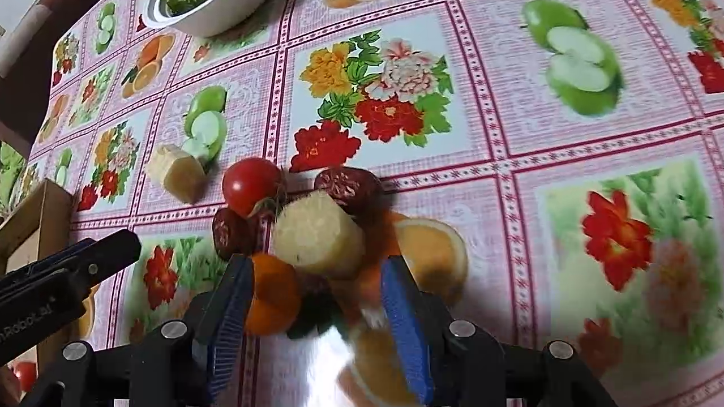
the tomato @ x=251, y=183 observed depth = 16.5 centimetres
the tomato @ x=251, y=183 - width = 3.2 centimetres
